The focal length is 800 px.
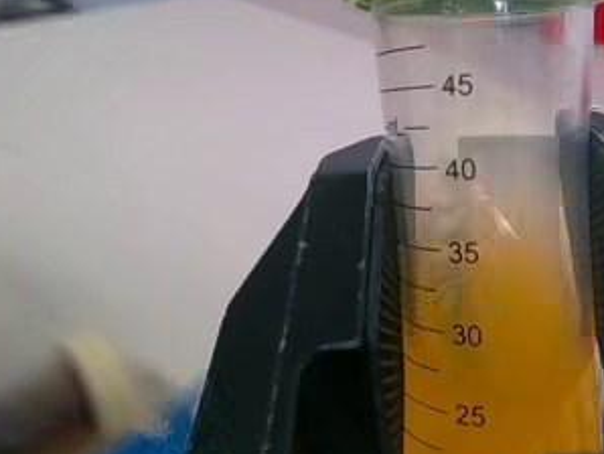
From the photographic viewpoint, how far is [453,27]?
86 mm

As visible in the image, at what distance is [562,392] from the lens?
3.80 inches

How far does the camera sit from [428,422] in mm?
102

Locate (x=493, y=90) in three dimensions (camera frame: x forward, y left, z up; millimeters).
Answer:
(86, -21, 15)

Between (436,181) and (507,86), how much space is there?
1.4 cm

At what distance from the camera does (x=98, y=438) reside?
0.27 metres

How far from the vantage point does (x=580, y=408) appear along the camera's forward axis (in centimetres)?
9.8

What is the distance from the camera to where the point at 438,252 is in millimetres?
95

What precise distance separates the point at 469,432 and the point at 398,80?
44 mm

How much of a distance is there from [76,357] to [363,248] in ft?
0.65

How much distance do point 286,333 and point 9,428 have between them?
8.18 inches

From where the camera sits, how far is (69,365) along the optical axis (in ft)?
0.85

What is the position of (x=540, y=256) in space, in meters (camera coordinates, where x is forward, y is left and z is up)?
(0.091, -0.028, -0.003)

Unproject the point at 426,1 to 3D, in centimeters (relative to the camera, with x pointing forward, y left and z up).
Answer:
(8.6, -1.4, 2.5)

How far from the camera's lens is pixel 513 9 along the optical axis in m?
0.08

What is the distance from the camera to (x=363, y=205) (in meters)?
0.09
